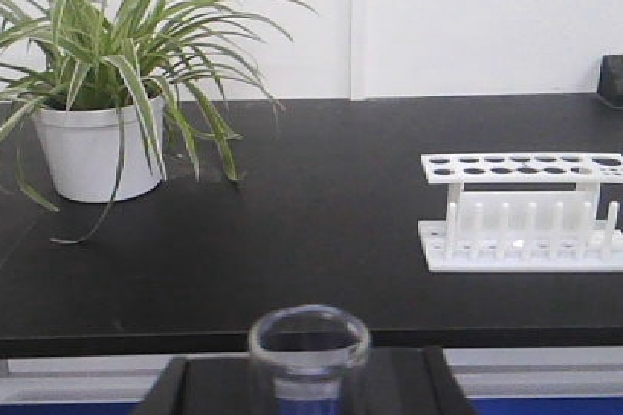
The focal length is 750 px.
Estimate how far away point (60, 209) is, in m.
0.940
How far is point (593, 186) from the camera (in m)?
0.784
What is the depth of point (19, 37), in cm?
84.8
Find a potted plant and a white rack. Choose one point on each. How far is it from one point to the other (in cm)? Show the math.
Potted plant: pixel (130, 52), depth ~ 85.2 cm
White rack: pixel (524, 228), depth ~ 81.8 cm
Offset across the image ~ 47.7 cm
Depth offset = 85.2 - 81.8 = 3.4 cm
Total distance = sqrt(offset across the image**2 + depth offset**2) = sqrt(47.7**2 + 3.4**2) = 47.8 cm
